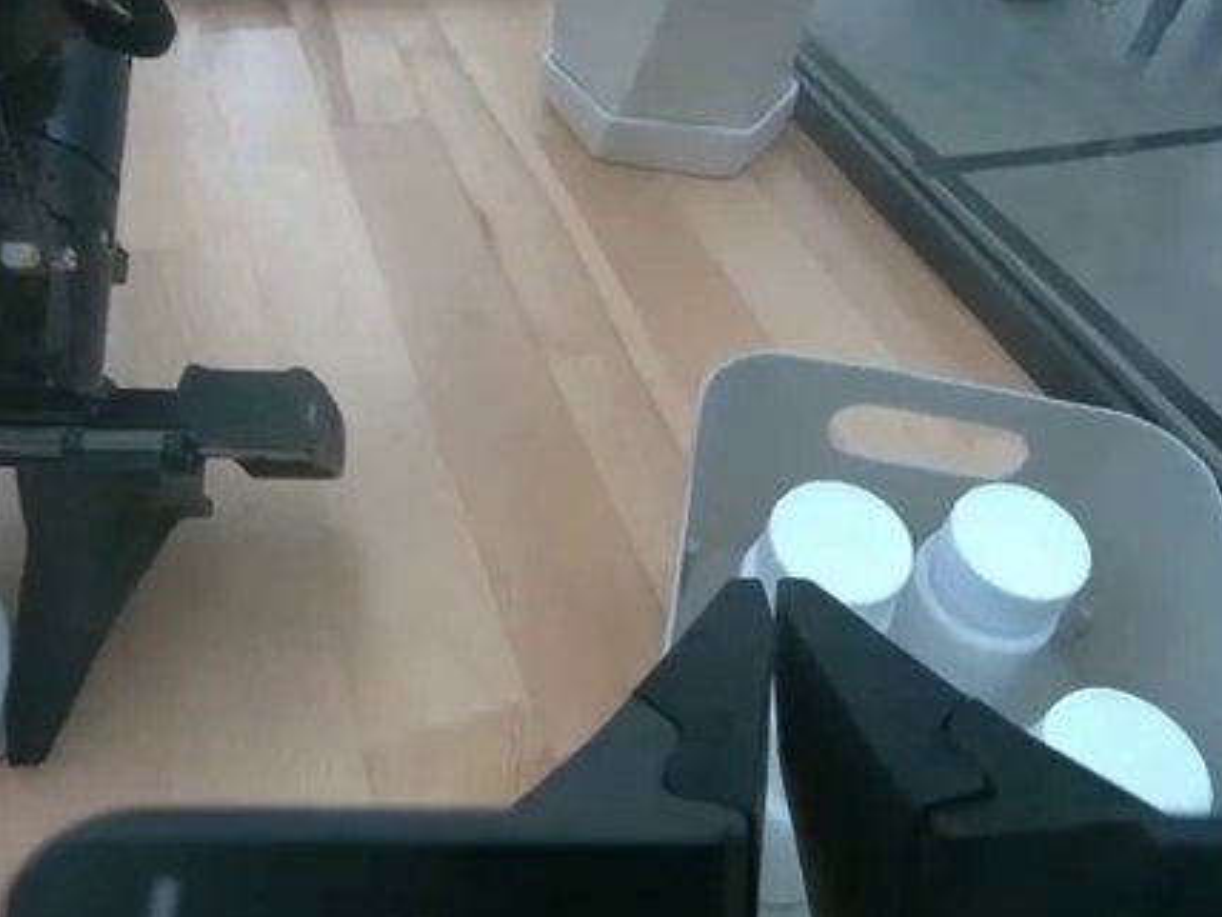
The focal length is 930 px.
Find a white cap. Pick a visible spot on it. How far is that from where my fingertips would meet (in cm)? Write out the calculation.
Where the fingertips would meet: at (768, 642), depth ≈ 10.9 cm
White cap: at (1103, 727), depth ≈ 20.1 cm
Ahead = object depth - fingertip depth = 20.1 - 10.9 = 9.2 cm
Right of the fingertips ≈ 8.2 cm
Down from the fingertips ≈ 3.4 cm
Straight-line distance = √(ahead² + right² + down²) = √(9.2² + 8.2² + 3.4²) = 12.8 cm
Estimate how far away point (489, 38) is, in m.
0.524
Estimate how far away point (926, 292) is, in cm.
42.3
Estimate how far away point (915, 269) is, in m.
0.434
